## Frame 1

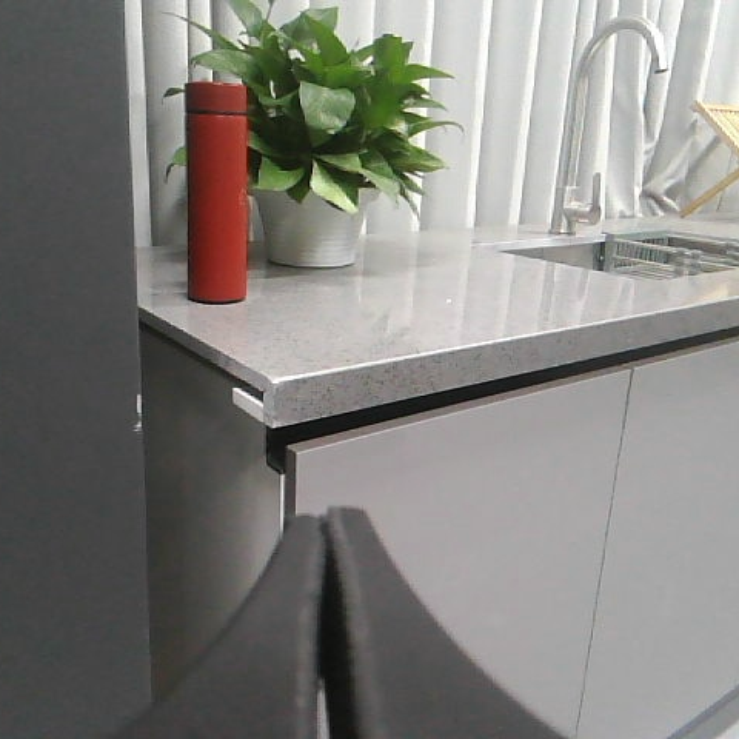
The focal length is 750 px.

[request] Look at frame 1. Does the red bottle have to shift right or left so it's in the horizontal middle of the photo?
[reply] Right.
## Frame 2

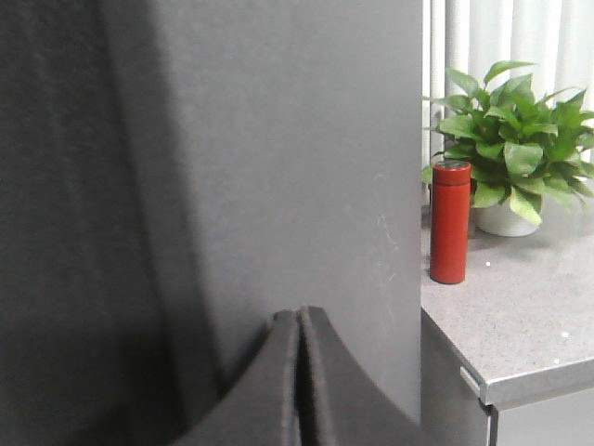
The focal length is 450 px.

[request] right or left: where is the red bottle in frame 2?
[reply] Right.
